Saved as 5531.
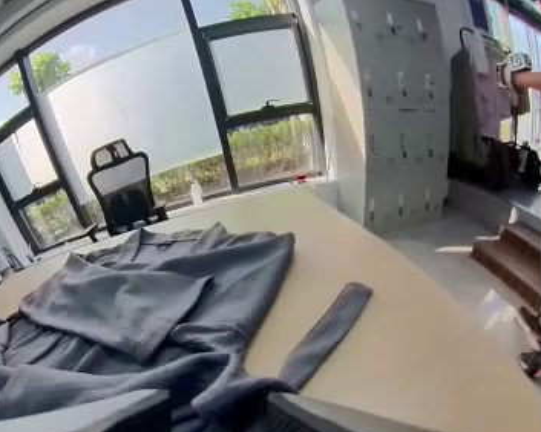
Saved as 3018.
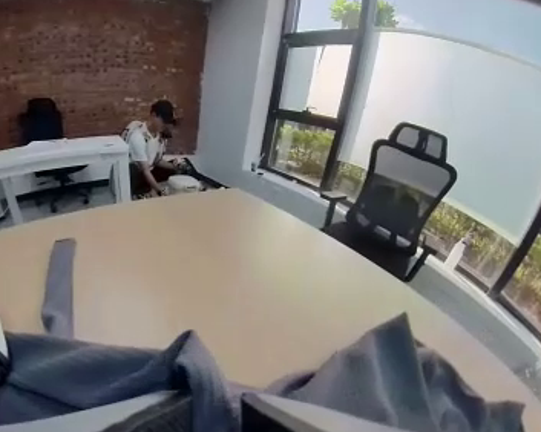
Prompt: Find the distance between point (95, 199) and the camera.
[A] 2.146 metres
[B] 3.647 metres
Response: [A] 2.146 metres

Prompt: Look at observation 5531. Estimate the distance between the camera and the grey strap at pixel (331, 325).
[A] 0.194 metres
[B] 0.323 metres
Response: [A] 0.194 metres

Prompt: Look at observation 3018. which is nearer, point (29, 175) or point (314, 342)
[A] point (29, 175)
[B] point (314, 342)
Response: [B] point (314, 342)

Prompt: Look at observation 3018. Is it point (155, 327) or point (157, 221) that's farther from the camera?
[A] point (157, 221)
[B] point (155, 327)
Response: [A] point (157, 221)

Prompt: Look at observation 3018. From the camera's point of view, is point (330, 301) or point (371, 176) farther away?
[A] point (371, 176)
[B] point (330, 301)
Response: [A] point (371, 176)

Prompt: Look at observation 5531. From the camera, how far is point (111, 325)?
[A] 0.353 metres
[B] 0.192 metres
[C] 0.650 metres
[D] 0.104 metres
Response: [B] 0.192 metres

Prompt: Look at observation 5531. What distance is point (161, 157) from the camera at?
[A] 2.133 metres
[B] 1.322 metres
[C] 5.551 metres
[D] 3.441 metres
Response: [A] 2.133 metres

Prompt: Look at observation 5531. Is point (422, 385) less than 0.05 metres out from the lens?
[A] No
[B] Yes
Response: [A] No

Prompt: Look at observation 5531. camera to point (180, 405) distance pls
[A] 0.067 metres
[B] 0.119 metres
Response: [B] 0.119 metres

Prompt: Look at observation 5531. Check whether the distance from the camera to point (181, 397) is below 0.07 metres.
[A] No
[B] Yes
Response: [A] No

